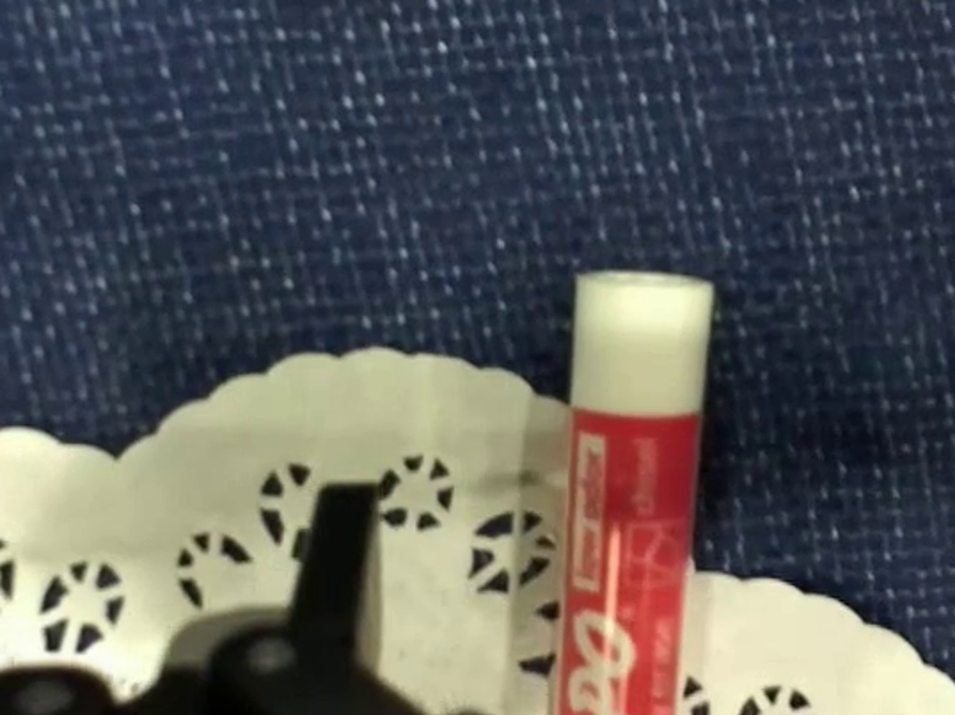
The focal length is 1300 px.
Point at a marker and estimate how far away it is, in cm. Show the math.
Location: (634, 513)
Edge pixels: (567, 548), (691, 557)
Size in pixels = √((691 - 567)² + (557 - 548)²) = 124 px
Physical size ≈ 1.7 cm
Distance from the camera = focal length × physical size / size in pixels = 1300 × 1.7 / 124 = 17.8 cm
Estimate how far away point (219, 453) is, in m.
0.184
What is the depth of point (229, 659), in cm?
11.9
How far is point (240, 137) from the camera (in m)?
0.179
